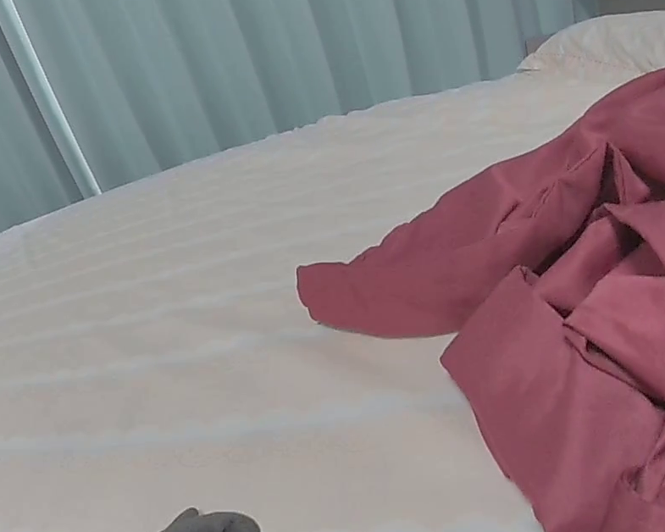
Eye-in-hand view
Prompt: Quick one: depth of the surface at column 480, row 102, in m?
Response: Estimated at 0.746 meters.

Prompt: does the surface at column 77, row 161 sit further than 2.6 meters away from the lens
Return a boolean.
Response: False

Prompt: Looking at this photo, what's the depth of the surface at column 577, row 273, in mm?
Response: 184 millimeters, roughly.

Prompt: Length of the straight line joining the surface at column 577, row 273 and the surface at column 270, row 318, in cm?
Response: roughly 20.0 centimeters

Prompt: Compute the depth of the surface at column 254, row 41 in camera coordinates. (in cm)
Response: The camera is 122.0 centimeters from the surface at column 254, row 41.

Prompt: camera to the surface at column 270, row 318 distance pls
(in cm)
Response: The depth is 31.3 centimeters.

